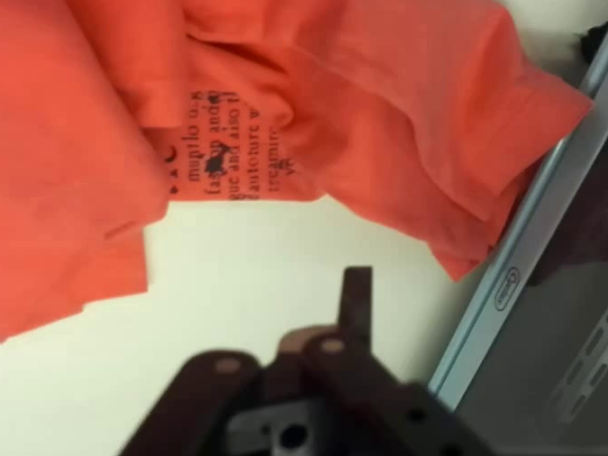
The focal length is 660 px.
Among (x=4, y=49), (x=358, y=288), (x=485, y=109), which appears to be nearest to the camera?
(x=358, y=288)

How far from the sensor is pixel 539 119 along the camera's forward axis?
10.37 inches

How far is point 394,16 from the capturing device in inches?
8.91

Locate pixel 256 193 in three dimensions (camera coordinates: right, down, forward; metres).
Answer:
(-0.021, -0.015, 0.296)

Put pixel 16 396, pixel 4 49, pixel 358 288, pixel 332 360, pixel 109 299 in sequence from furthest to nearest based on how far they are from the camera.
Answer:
pixel 16 396 > pixel 109 299 > pixel 4 49 > pixel 358 288 > pixel 332 360

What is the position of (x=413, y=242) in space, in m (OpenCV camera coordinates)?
(0.059, 0.008, 0.351)

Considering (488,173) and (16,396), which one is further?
(16,396)

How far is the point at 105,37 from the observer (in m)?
0.23

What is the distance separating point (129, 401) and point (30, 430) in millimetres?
52

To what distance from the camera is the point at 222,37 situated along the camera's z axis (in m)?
0.25

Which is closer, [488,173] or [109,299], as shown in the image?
[488,173]

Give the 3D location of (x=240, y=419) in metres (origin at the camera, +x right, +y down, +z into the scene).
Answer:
(-0.010, 0.032, 0.111)

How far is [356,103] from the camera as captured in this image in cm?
24.0

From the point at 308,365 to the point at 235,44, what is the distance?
0.563ft

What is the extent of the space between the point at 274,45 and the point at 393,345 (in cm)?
21.3

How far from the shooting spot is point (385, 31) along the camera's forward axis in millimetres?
225

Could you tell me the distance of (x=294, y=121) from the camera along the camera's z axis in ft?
0.89

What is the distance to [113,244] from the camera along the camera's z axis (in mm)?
297

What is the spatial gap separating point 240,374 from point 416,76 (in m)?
0.15

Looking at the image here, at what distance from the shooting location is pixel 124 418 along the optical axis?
15.07 inches

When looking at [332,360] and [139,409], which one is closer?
[332,360]

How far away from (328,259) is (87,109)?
0.488 ft

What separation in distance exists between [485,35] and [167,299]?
19.7cm
